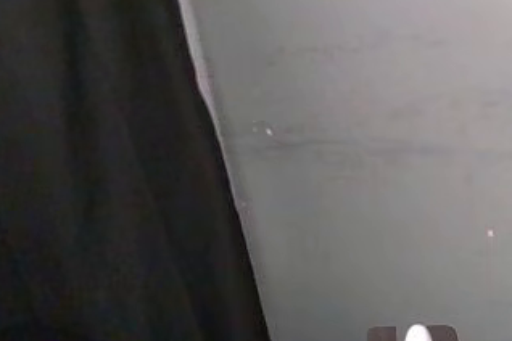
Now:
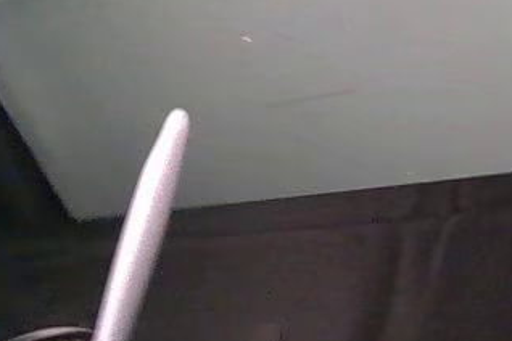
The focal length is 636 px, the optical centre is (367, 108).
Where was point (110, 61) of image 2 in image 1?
[349, 218]
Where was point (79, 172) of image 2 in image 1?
[289, 307]
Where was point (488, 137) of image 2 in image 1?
out of view
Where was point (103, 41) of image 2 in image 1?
[348, 198]
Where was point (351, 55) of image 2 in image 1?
out of view
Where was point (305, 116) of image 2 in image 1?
out of view
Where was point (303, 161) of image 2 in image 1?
out of view
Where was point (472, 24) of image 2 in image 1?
out of view
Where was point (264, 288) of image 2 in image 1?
out of view
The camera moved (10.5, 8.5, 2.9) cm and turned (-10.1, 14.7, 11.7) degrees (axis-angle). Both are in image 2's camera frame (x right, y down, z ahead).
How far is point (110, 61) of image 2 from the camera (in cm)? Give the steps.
Same point in image 1: (349, 218)
Lens distortion: small
With the camera's turn undone = (349, 218) rotated by (10.1, -14.7, -11.7) degrees = (195, 125)
Disparity in x = 195 - 110 = 85 px
Pixels from centre = 195 - 367 = -172 px
Depth = (focal length × move right - pixels from centre × move ahead) / disparity = (636 × 10.5 - (-172) × 2.9) / 85 = (6678 - (-498.8)) / 85 = 7176.8 / 85 = 84.4 cm
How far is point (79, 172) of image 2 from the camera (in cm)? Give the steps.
Same point in image 1: (289, 307)
Lens distortion: small
With the camera's turn undone = (289, 307) rotated by (10.1, -14.7, -11.7) degrees = (155, 226)
Disparity in x = 155 - 79 = 76 px
Pixels from centre = 155 - 367 = -212 px
Depth = (focal length × move right - pixels from centre × move ahead) / disparity = (636 × 10.5 - (-212) × 2.9) / 76 = (6678 - (-614.8)) / 76 = 7292.8 / 76 = 96.0 cm
